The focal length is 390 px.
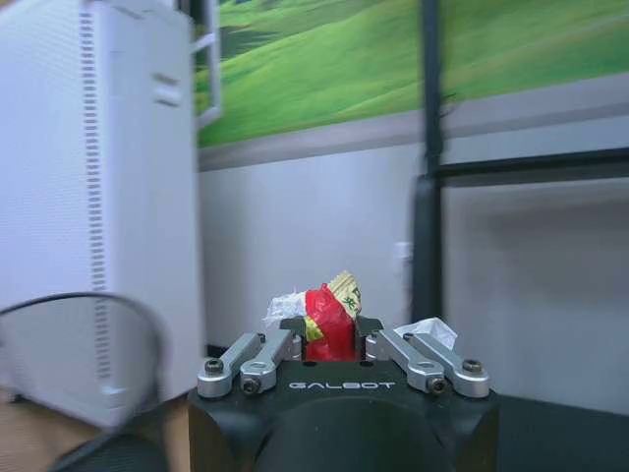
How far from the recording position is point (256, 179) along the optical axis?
1261mm

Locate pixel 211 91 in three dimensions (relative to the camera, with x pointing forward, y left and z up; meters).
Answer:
(1.333, 0.341, 0.518)

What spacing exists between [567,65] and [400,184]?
0.436m

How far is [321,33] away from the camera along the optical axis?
110.7 centimetres

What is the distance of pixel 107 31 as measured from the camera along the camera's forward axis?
829mm

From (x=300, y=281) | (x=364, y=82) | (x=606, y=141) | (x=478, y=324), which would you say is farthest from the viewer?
(x=300, y=281)

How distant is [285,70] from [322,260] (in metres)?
0.594

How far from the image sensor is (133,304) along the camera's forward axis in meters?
0.870

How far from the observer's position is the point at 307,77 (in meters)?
1.140

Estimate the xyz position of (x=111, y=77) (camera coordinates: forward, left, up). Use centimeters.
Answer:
(83.8, 43.5, 36.0)

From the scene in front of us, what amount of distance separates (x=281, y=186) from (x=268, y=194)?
0.055 metres

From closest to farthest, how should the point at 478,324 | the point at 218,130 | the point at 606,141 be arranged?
1. the point at 606,141
2. the point at 478,324
3. the point at 218,130

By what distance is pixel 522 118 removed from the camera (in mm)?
864

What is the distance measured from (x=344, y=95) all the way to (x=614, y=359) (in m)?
0.899

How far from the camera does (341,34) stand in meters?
1.076

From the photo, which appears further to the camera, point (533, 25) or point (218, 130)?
point (218, 130)

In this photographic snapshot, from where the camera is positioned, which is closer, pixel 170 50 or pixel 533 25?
pixel 533 25

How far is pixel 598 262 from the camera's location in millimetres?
811

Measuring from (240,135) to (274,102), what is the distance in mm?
166

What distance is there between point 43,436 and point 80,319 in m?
0.324

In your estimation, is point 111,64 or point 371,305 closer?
point 111,64

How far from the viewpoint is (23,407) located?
108.2 centimetres

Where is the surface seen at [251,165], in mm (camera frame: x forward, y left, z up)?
(1267, 193, 247)
